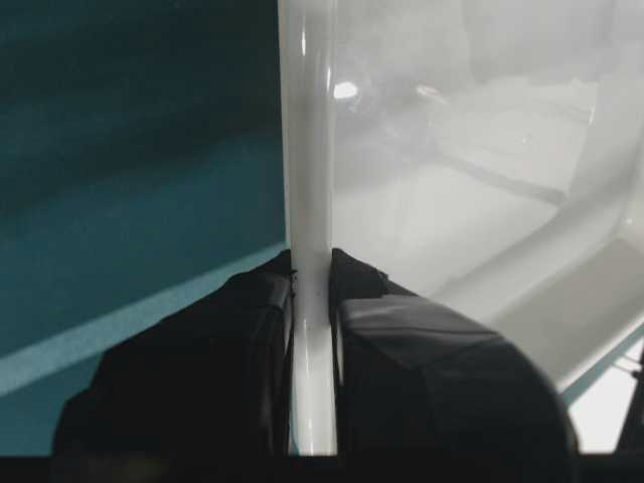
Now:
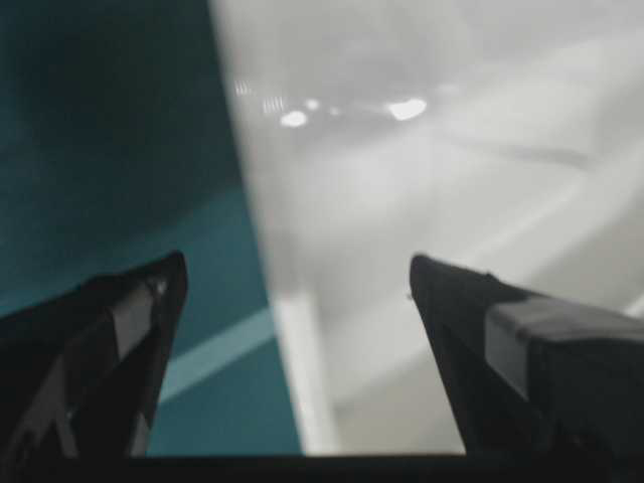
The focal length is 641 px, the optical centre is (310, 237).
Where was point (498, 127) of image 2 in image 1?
[521, 141]
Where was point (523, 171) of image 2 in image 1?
[533, 187]
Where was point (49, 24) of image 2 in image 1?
out of view
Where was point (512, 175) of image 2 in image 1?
[523, 189]
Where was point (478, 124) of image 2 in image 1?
[504, 134]
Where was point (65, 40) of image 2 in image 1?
out of view
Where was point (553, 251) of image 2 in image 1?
[542, 268]
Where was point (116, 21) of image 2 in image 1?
out of view
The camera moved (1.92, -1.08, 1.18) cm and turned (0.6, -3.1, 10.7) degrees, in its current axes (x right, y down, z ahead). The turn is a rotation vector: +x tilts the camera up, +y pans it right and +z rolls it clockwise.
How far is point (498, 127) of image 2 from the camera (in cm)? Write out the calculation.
Same point in image 1: (521, 141)
Lens distortion: small
With the camera's turn undone = (521, 141) rotated by (-0.6, 3.1, -10.7) degrees = (538, 105)
Shift in x = 538 − 498 = 40 px
Pixels from centre = 538 − 310 = 228 px
Depth = (focal length × move right − pixels from centre × move ahead) ÷ shift = (641 × 1.92 − 228 × 1.18) ÷ 40 = (1230.72 − 269.04) ÷ 40 = 961.68 ÷ 40 = 24.0 cm
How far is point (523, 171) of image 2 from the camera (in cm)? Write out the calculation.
Same point in image 1: (533, 187)
Lens distortion: small
With the camera's turn undone = (533, 187) rotated by (-0.6, 3.1, -10.7) degrees = (559, 148)
Shift in x = 559 − 523 = 36 px
Pixels from centre = 559 − 310 = 249 px
Depth = (focal length × move right − pixels from centre × move ahead) ÷ shift = (641 × 1.92 − 249 × 1.18) ÷ 36 = (1230.72 − 293.82) ÷ 36 = 936.9 ÷ 36 = 26.0 cm
